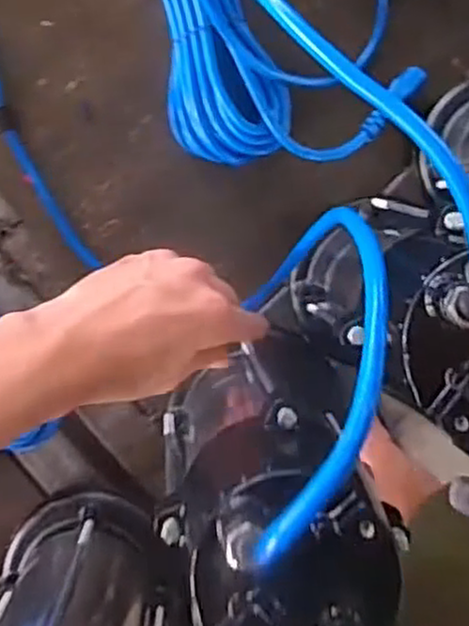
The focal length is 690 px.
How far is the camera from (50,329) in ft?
1.141

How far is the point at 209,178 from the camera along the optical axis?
52.5cm

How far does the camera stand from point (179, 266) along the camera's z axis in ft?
1.275

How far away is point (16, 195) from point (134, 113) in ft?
0.365

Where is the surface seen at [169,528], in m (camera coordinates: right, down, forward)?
(-0.032, 0.094, 0.355)

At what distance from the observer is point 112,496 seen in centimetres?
53.4

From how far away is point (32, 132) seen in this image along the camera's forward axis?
1.654 feet

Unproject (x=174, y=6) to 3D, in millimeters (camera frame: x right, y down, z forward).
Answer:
(-42, -217, 456)

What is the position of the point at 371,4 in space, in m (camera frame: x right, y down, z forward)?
(0.106, -0.235, 0.500)

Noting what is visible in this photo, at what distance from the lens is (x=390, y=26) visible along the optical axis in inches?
19.95

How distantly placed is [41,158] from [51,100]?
0.046 meters

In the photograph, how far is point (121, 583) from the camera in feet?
1.653

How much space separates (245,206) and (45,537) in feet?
0.893

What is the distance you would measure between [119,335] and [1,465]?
0.870 feet

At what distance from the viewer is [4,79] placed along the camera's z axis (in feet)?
1.626

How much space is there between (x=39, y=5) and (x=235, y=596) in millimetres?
415

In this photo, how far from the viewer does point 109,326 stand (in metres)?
0.361
